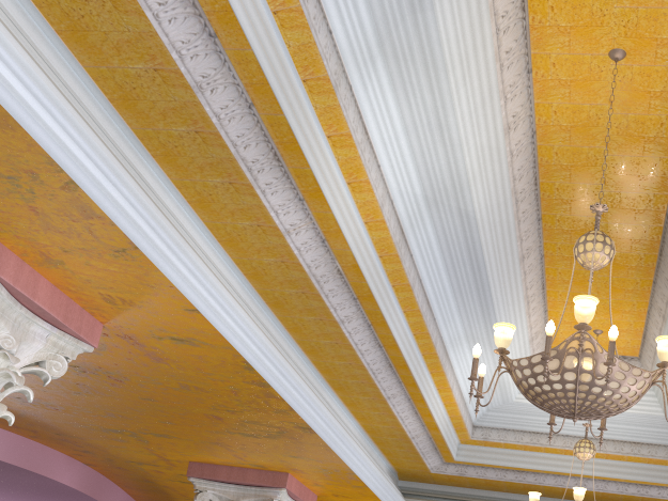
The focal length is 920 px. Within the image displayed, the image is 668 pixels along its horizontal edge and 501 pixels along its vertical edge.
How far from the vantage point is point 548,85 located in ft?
18.2

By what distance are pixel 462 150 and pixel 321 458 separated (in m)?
3.54

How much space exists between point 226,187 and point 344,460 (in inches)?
144

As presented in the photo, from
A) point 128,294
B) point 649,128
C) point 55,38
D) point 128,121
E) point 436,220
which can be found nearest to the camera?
point 55,38

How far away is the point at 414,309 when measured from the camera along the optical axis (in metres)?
6.71

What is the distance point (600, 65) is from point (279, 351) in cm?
256

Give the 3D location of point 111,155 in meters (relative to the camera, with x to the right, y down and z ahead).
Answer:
(-0.90, -0.37, 4.00)

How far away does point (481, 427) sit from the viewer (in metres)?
9.76

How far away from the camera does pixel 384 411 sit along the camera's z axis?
26.9 ft

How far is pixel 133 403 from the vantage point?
23.6 feet

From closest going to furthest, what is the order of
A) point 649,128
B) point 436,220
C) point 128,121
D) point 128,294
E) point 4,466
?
1. point 128,121
2. point 128,294
3. point 649,128
4. point 436,220
5. point 4,466

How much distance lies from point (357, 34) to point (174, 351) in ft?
7.57

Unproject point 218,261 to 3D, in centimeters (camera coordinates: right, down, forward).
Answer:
(-69, 8, 570)

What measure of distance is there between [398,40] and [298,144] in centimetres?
69

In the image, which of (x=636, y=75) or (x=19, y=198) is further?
(x=636, y=75)

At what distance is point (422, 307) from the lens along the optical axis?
267 inches

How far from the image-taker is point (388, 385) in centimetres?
759

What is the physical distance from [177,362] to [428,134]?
7.07 feet

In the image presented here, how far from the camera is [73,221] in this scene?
428cm

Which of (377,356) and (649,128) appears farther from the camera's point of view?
(377,356)

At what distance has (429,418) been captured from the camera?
8483 mm

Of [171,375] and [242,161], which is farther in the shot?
[171,375]

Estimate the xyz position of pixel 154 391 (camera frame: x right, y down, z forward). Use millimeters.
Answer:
(-1312, 1033, 6758)
